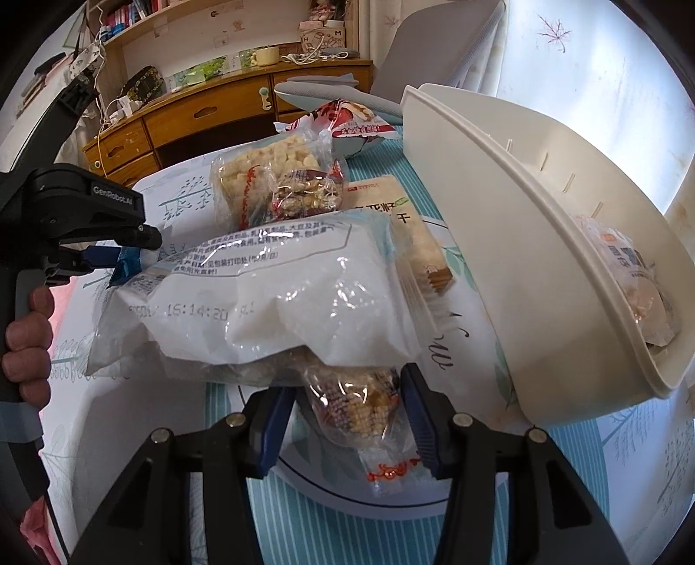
Taking the surface at (545, 393) as the reference, how far behind it is the surface at (432, 221) in depth? No need to be exact. Reply in plain English. That's about 4 in.
How distant is the surface at (545, 393) from the surface at (337, 494)? No need to be exact. Reply in plain English. Straight line: 4 in.
distance from camera to the surface at (301, 414)? No need to be exact. Reply in plain English. Its depth is about 5 in.
Need to know the nearer one: the surface at (194, 380) or the surface at (367, 465). Reply in plain English. The surface at (367, 465) is in front.
What distance separates the surface at (337, 494) from the camera? No need to be exact. Reply in plain English. 4 in or so.
